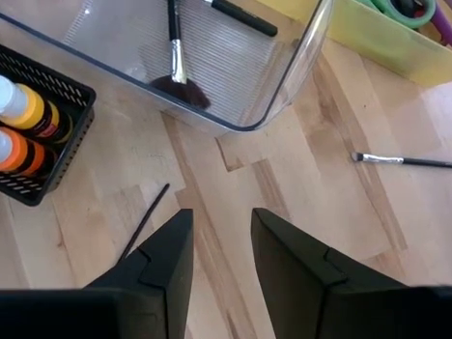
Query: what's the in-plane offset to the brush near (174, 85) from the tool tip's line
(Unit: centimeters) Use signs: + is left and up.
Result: (3.8, 2.6)
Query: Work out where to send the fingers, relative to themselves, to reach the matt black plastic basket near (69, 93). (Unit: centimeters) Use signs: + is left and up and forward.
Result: (13.5, 2.2, 20.8)
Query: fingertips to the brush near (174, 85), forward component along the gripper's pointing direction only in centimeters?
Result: 24.1
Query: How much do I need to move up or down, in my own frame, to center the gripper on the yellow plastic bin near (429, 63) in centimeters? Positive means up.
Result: 4.9
